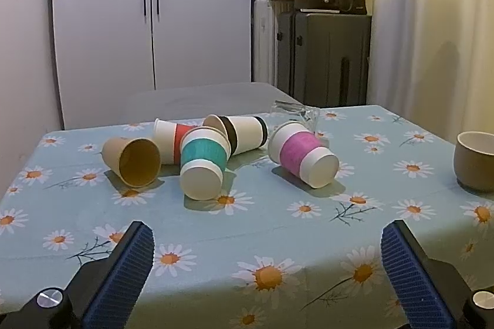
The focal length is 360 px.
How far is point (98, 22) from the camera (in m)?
1.539
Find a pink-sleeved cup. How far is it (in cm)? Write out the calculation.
Pixel: (304, 154)
Opposite edges: (274, 133), (333, 177)
Span in the image = sqrt((333 - 274)**2 + (177 - 133)**2) = 74 px
Real span ~ 10.7 cm
Depth = focal length * real span / span in the image = 360 * 10.7 / 74 = 52.1 cm
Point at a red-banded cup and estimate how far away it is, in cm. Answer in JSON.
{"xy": [175, 135], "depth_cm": 52.7}
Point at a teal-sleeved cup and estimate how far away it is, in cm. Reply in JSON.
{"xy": [202, 164], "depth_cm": 44.3}
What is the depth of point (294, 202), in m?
0.460
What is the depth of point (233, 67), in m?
1.830
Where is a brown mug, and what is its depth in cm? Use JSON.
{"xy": [484, 160], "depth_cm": 44.4}
